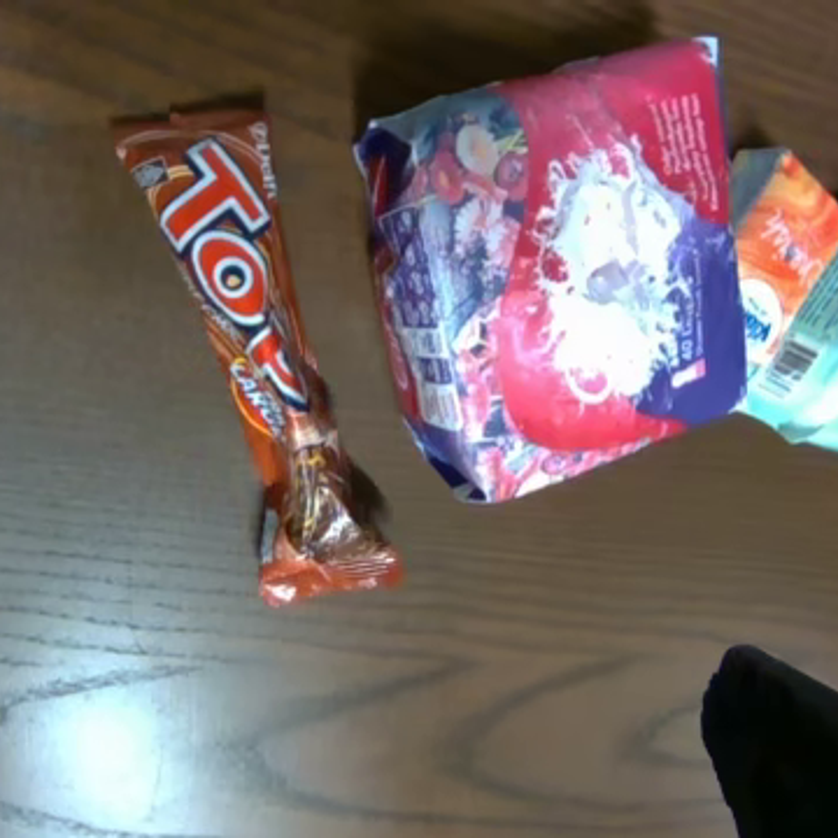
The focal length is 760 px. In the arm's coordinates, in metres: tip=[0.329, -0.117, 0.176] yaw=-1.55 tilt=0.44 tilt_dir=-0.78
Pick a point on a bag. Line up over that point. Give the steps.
Bag: at (559, 278)
Where the gripper would land: (171, 438)
Offset right in the image ≈ 0.111 m
Offset up in the image ≈ 0.057 m
Image right, in the arm's axes = (cos(yaw), sin(yaw)) = (cos(-1.55), sin(-1.55)) = (0.021, -1.000)
Image up, in the arm's axes = (-sin(yaw), cos(yaw)) = (1.000, 0.021)
Move = offset right × image right + offset up × image up = 0.111 × (0.021, -1.000) + 0.057 × (1.000, 0.021) = (0.059, -0.110) m
New position = tip + move = (0.329, -0.117) + (0.059, -0.110) = (0.388, -0.227) m
Distance to move = √(0.059² + (-0.110)²) = 0.125 m
Lined up to begin with (within 0.02 m)? 0.125 ≥ 0.02, so no
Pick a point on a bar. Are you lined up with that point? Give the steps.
Bar: at (257, 350)
Where the gripper would land: (171, 438)
Offset right in the image ≈ 0.024 m
Offset up in the image ≈ 0.034 m
Image right, in the arm's axes = (cos(yaw), sin(yaw)) = (cos(-1.55), sin(-1.55)) = (0.021, -1.000)
Image up, in the arm's axes = (-sin(yaw), cos(yaw)) = (1.000, 0.021)
Move = offset right × image right + offset up × image up = 0.024 × (0.021, -1.000) + 0.034 × (1.000, 0.021) = (0.035, -0.023) m
New position = tip + move = (0.329, -0.117) + (0.035, -0.023) = (0.364, -0.140) m
Distance to move = √(0.035² + (-0.023)²) = 0.042 m
Lined up (within 0.02 m)? 0.042 ≥ 0.02, so no
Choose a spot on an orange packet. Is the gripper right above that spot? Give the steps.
Orange packet: at (785, 257)
Where the gripper would land: (171, 438)
Offset right in the image ≈ 0.235 m
Offset up in the image ≈ 0.069 m
Image right, in the arm's axes = (cos(yaw), sin(yaw)) = (cos(-1.55), sin(-1.55)) = (0.021, -1.000)
Image up, in the arm's axes = (-sin(yaw), cos(yaw)) = (1.000, 0.021)
Move = offset right × image right + offset up × image up = 0.235 × (0.021, -1.000) + 0.069 × (1.000, 0.021) = (0.074, -0.234) m
New position = tip + move = (0.329, -0.117) + (0.074, -0.234) = (0.403, -0.351) m
Distance to move = √(0.074² + (-0.234)²) = 0.245 m
Lined up (within 0.02 m)? 0.245 ≥ 0.02, so no
